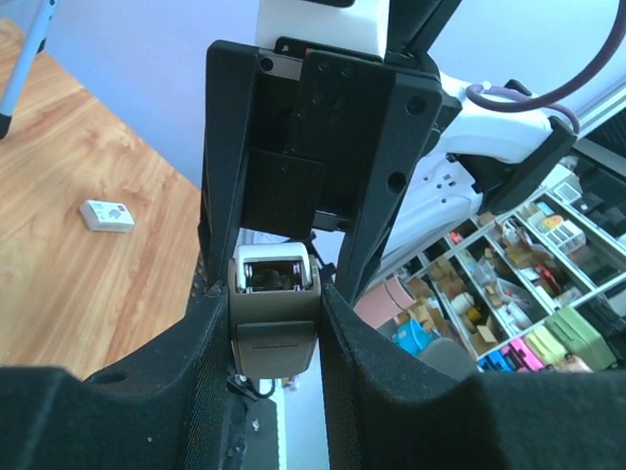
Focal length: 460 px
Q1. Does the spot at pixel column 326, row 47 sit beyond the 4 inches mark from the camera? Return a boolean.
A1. true

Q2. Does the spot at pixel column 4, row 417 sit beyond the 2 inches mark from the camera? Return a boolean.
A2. false

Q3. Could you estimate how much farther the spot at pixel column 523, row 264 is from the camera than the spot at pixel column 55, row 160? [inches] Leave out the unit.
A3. 166.4

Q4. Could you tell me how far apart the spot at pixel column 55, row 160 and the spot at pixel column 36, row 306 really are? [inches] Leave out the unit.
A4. 8.3

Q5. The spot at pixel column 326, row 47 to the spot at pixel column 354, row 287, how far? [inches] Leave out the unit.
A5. 4.2

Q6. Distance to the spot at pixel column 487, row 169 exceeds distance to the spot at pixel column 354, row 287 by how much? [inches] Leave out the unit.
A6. 12.6

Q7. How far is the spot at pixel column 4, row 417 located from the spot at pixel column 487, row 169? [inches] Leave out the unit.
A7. 21.2

